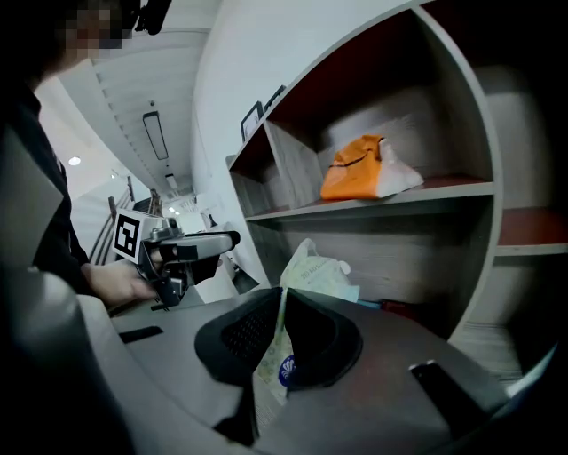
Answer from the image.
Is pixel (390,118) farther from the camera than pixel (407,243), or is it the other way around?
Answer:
pixel (407,243)
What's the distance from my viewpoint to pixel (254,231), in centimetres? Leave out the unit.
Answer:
55.7
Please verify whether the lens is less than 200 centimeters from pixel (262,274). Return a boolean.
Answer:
True
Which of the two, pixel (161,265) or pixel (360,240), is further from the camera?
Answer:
pixel (360,240)
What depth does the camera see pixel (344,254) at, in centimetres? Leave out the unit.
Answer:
37.3
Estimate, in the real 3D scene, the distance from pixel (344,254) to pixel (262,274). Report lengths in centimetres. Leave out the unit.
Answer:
87.2
